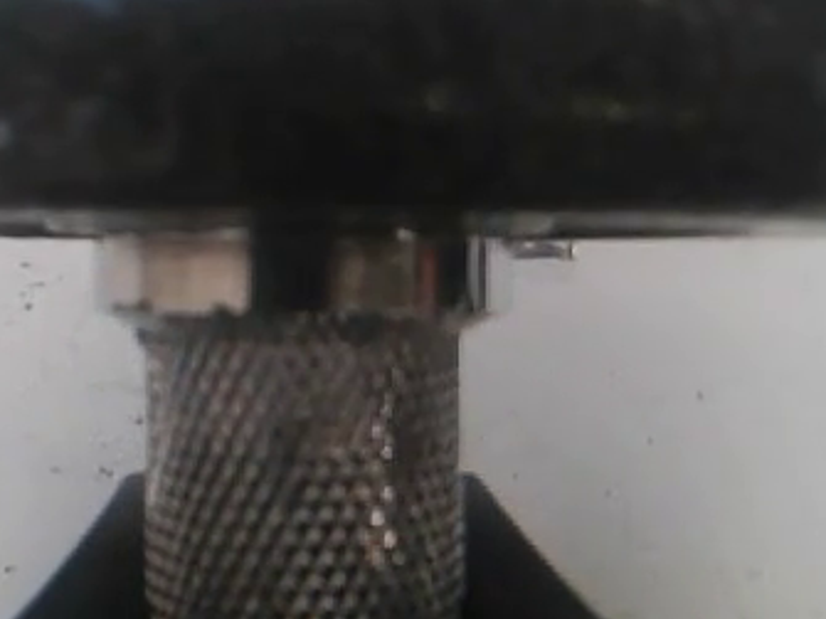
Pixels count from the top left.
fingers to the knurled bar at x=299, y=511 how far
4.1 centimetres.
